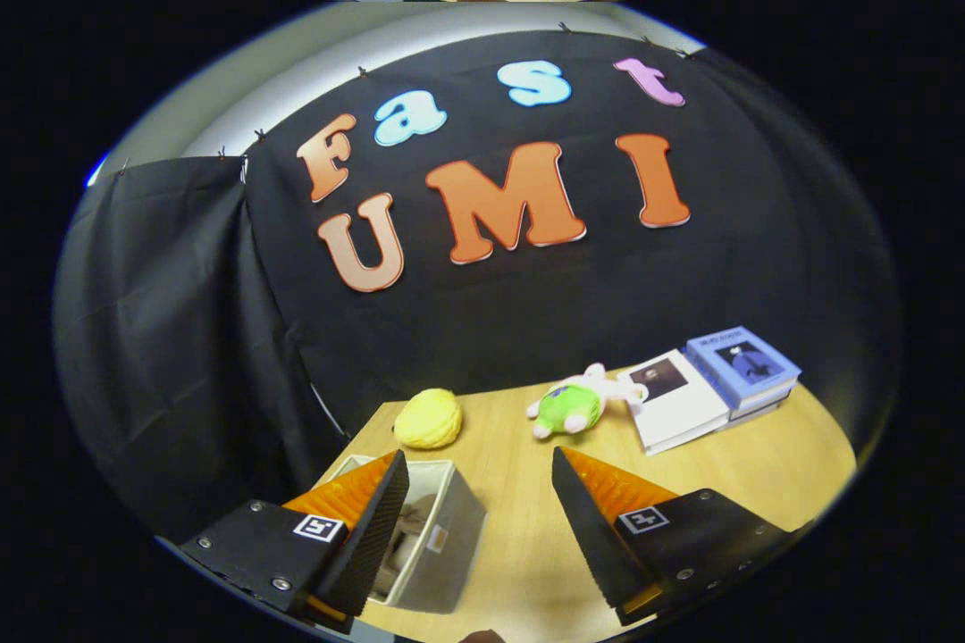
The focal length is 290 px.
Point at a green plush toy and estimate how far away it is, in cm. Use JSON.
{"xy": [571, 407], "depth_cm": 47.6}
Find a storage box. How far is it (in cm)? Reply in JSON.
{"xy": [442, 544], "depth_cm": 25.7}
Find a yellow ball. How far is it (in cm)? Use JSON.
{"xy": [428, 417], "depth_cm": 59.7}
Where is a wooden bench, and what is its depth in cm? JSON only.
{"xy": [700, 474], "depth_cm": 29.9}
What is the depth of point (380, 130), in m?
0.66
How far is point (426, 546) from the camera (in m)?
0.23
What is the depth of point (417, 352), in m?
0.91
